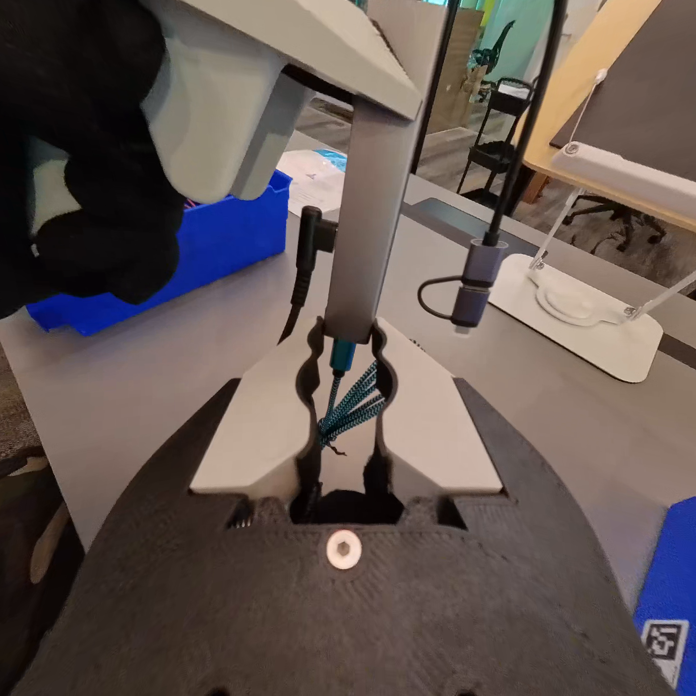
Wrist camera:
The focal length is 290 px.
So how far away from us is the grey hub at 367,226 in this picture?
Roughly 0.106 metres from the viewpoint.
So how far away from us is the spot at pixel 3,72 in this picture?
Roughly 0.064 metres from the viewpoint.
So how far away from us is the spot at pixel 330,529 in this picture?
Roughly 0.052 metres from the viewpoint.
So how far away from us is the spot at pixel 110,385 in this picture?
Roughly 0.272 metres from the viewpoint.
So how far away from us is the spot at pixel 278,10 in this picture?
Roughly 0.065 metres from the viewpoint.
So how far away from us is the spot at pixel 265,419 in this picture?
Roughly 0.079 metres from the viewpoint.
